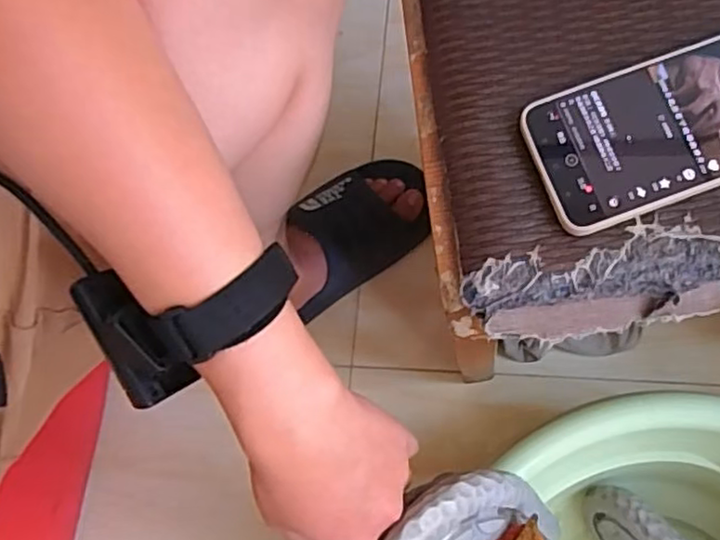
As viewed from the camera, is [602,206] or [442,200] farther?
[442,200]

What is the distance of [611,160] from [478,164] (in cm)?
7.2

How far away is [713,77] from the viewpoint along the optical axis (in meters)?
0.33

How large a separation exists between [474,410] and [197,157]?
0.50 metres

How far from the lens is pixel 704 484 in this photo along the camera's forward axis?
0.61m

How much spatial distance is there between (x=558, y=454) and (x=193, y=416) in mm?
424

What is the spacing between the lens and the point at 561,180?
33.4cm

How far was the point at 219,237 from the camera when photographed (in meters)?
0.30

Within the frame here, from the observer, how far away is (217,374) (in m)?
0.31

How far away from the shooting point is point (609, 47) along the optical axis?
1.176 ft

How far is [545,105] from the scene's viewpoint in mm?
346

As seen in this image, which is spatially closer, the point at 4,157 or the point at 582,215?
the point at 4,157

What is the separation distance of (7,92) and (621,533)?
0.59 m

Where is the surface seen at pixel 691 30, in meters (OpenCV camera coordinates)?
(0.192, -0.139, 0.349)

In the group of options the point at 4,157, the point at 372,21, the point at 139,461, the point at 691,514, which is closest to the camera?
the point at 4,157

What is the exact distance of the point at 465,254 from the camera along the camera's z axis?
0.34 m

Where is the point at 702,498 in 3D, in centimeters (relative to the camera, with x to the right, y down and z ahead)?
(35.6, 23.8, 62.0)

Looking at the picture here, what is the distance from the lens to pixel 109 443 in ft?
2.56

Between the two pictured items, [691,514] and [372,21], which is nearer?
[691,514]

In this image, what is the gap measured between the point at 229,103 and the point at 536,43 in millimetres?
175

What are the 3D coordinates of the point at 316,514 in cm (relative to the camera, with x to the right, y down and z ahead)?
(-2.0, 13.1, 35.6)

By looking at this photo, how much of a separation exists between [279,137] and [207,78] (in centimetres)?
8.0

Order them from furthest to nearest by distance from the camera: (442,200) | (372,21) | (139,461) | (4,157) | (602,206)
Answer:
(372,21) > (139,461) > (442,200) > (602,206) > (4,157)
